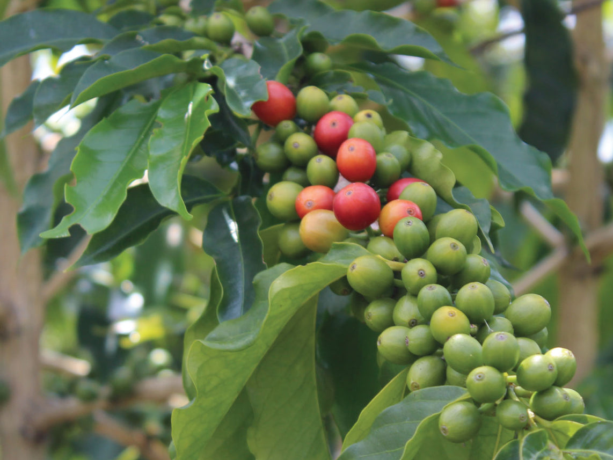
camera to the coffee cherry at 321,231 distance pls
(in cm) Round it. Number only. 31
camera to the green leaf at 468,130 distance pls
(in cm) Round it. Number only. 35
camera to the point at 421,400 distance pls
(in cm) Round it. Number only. 27
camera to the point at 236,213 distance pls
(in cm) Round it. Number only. 33
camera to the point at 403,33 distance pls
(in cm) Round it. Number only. 36
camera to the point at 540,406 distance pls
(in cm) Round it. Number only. 27
